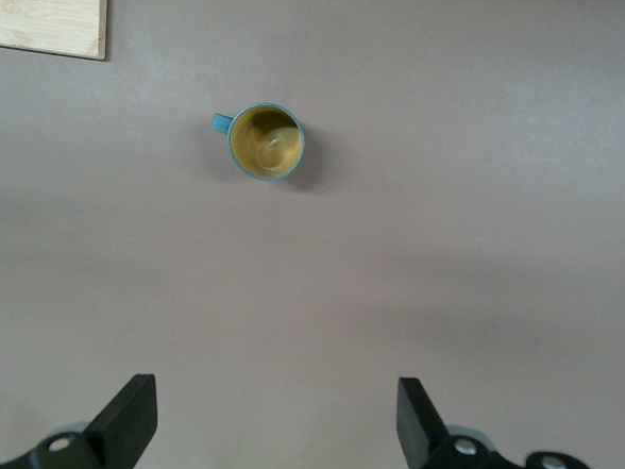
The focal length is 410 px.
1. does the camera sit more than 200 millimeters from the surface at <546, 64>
yes
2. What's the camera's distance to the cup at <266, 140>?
53 centimeters
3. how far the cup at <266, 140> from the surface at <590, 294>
49 centimeters
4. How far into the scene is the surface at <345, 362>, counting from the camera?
60 centimeters
